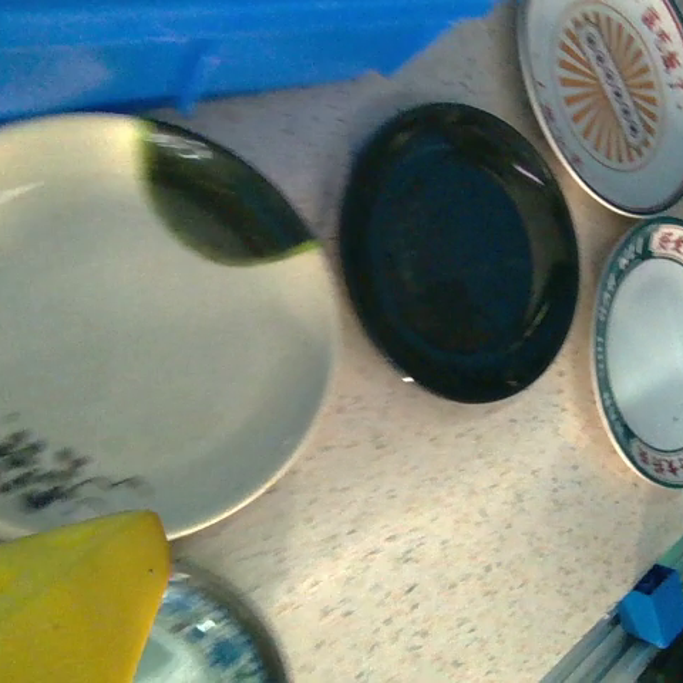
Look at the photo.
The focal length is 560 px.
The cream plate near column 127, row 326 lies roughly 16.5 cm from the fingertips.
